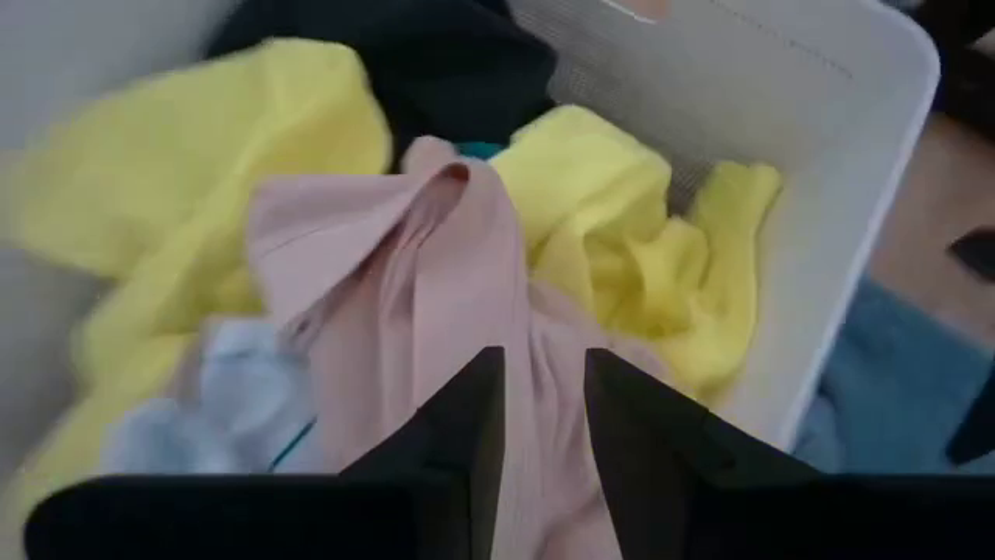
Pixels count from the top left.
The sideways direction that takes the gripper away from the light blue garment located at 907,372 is left.
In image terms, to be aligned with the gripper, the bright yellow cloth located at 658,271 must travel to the left.
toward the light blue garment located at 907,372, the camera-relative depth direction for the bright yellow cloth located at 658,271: farther
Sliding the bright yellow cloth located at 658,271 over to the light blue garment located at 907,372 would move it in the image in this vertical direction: down.
